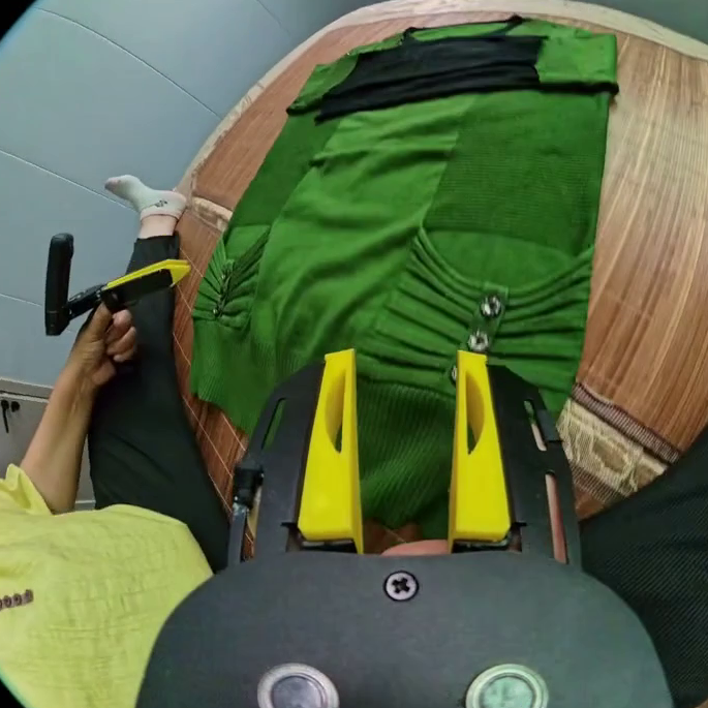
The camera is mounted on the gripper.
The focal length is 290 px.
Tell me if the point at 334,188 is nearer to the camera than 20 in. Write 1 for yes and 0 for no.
1

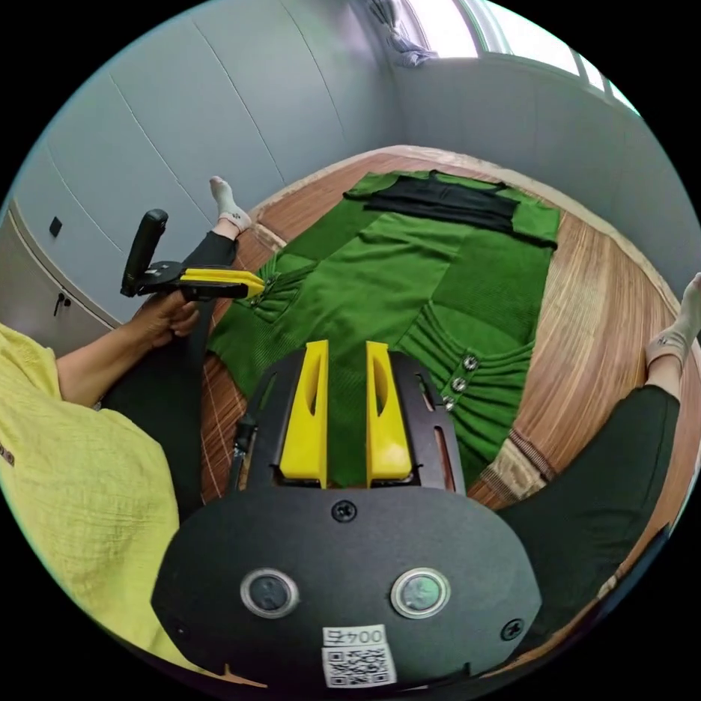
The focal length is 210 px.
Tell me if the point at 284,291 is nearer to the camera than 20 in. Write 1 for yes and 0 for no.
1

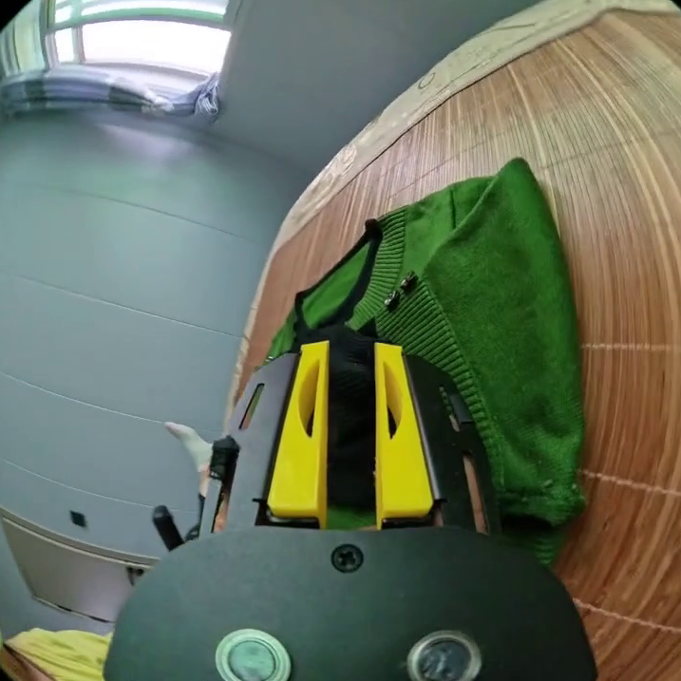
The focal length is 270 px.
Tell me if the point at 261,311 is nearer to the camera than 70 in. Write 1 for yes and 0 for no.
1

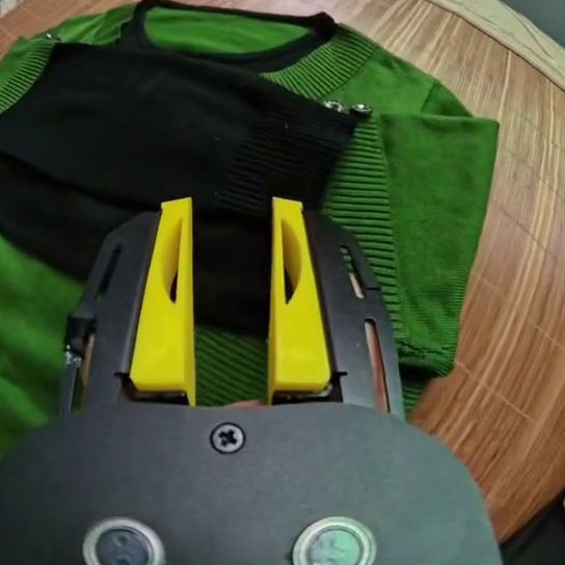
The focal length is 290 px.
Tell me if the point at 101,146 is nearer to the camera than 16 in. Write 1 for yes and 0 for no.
1

